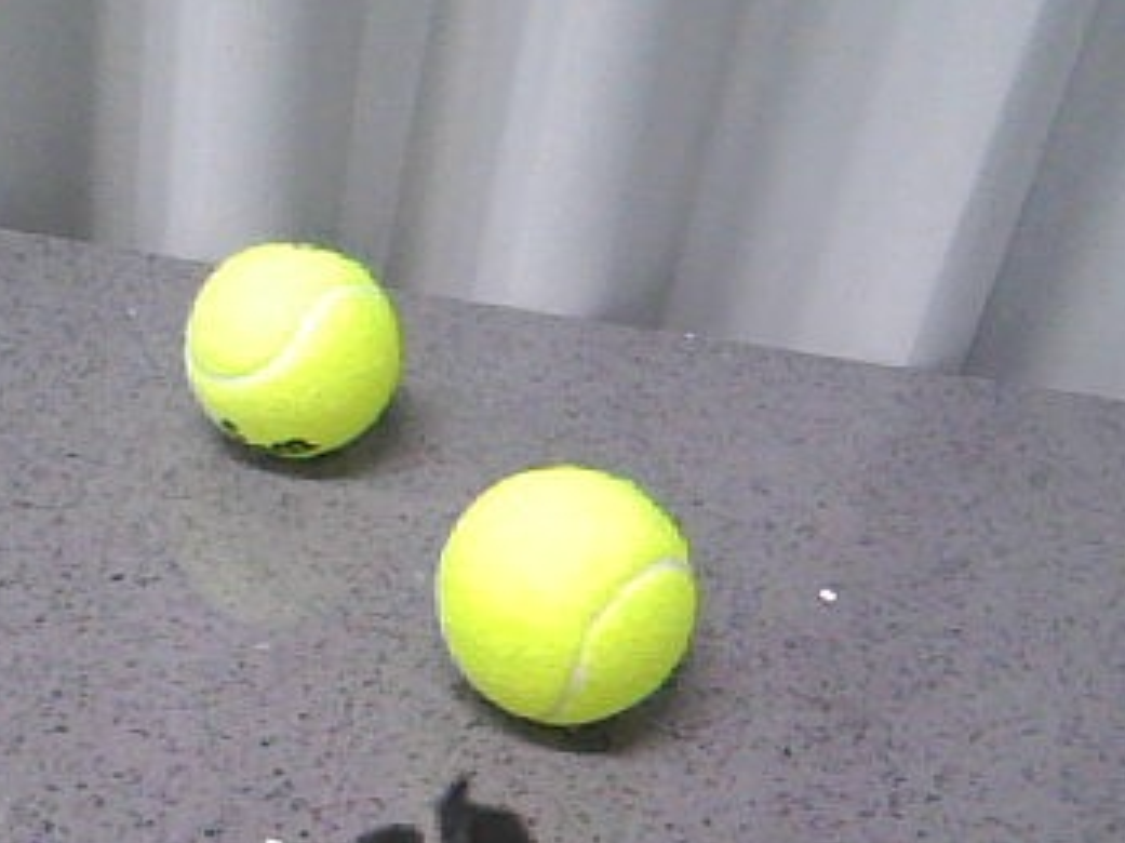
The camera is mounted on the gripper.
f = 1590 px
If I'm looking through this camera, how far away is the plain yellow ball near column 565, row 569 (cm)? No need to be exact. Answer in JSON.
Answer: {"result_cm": 39}
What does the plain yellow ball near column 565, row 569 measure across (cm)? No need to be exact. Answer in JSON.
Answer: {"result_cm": 6}
